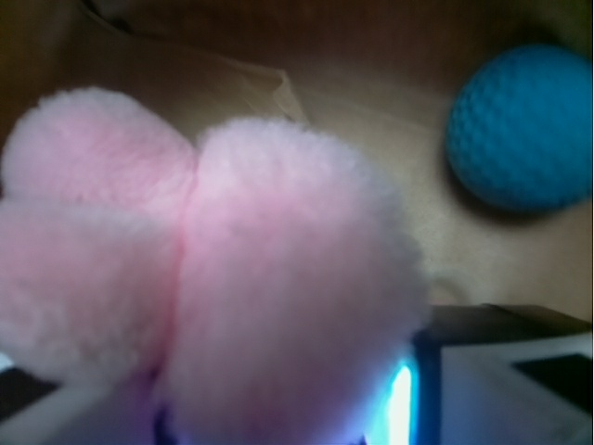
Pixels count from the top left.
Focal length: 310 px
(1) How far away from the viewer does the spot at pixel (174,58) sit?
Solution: The depth is 11.3 cm.
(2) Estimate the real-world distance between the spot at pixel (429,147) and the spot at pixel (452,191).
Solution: I get 1.5 cm.
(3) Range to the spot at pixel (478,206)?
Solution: Roughly 9.0 cm from the viewpoint.
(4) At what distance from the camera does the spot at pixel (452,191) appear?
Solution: I'd say 9.2 cm.
